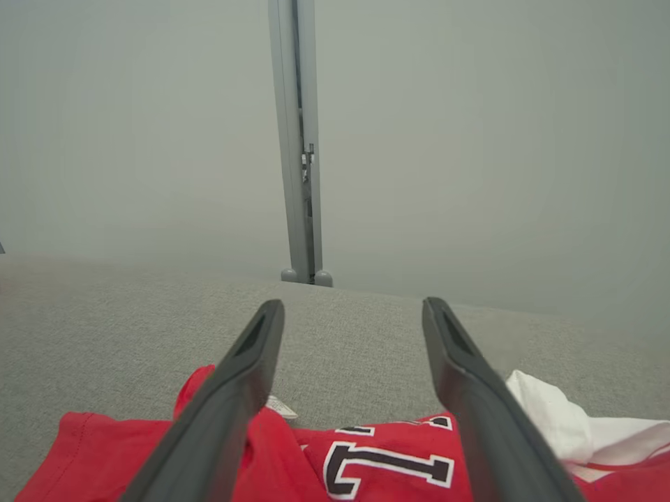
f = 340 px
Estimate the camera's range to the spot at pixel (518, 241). Looks like 58.0 centimeters.
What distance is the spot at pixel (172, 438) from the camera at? 6.1 centimeters, roughly.
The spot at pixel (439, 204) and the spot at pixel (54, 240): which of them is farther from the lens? The spot at pixel (54, 240).
